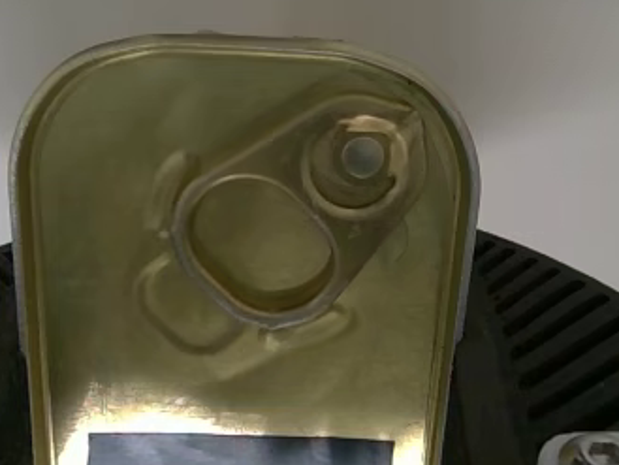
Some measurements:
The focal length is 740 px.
Input: I wonder if pixel 341,29 is further away from the camera than pixel 360,76. Answer yes or no.
Output: Yes
Input: hey which is further back, pixel 300,74 or pixel 384,25
Output: Pixel 384,25
Input: Roughly how far is pixel 49,172 from pixel 219,309 in the actual scene (mm)?
Output: Approx. 25 millimeters
Input: Report the point-to-point distance between pixel 384,25 and pixel 341,29. In mm, please.
Output: Approx. 10 millimeters
Input: Give me the range from the camera to pixel 219,309. In mm, please.
Output: Approx. 89 millimeters
